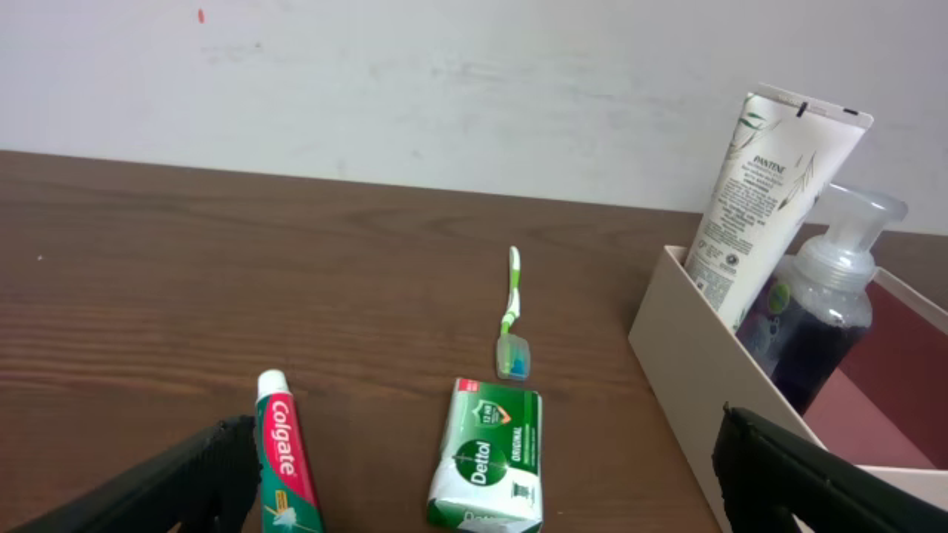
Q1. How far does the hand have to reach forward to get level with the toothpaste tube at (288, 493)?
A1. 9.1 cm.

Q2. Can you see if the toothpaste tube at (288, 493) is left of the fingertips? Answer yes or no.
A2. Yes.

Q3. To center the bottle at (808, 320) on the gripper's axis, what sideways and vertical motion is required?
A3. Right: 20.6 cm, then down: 8.9 cm.

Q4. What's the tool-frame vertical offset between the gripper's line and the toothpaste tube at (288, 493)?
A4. Down: 13.1 cm.

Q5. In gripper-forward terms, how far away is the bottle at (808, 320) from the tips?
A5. 18.3 cm.

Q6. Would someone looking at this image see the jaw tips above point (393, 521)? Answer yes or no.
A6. Yes.

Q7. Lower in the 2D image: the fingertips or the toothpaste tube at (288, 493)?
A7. The toothpaste tube at (288, 493).

